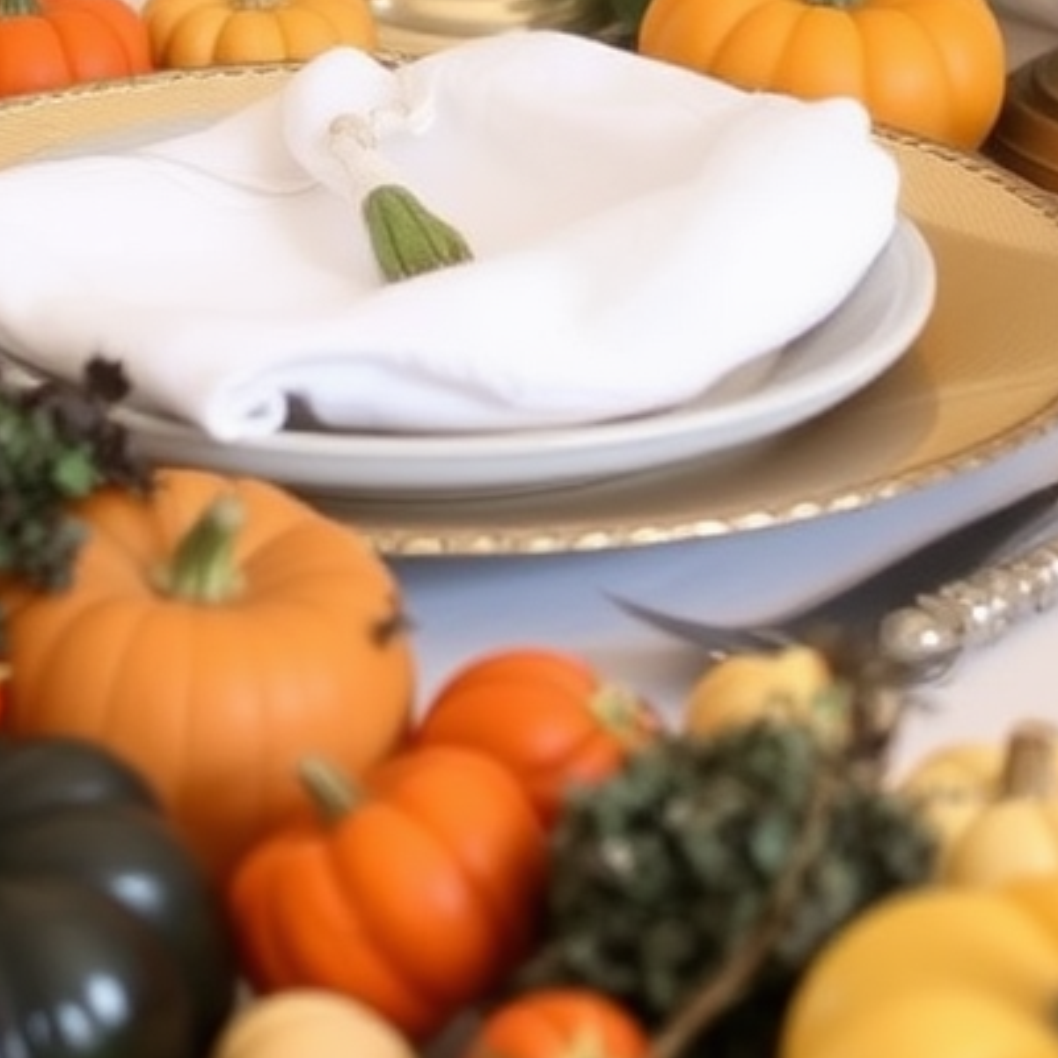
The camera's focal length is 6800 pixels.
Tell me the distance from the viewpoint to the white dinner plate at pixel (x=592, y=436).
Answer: Close to 1.446 m.
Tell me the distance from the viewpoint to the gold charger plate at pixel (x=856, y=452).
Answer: Close to 1.482 m.
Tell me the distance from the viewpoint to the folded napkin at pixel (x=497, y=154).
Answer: Close to 1.562 m.
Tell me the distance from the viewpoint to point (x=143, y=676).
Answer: Close to 1.302 m.
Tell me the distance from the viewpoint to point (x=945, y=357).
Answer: Close to 1.527 m.
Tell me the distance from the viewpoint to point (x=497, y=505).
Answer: Close to 1.458 m.
